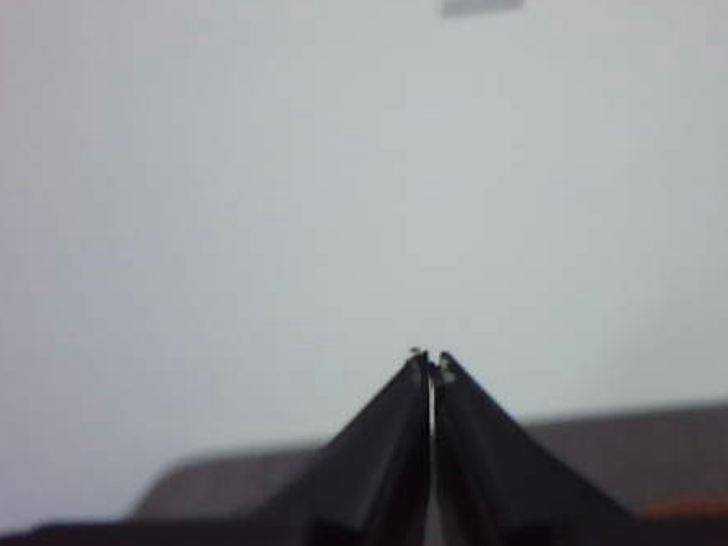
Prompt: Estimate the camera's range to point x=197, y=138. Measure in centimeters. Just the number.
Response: 78.5

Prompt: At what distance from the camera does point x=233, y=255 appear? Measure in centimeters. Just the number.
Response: 80.6

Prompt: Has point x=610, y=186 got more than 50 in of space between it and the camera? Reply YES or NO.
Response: NO

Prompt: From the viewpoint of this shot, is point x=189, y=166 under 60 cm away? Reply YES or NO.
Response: NO

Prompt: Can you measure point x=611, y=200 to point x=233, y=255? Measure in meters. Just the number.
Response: 0.408

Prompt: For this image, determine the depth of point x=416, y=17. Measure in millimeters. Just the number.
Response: 744

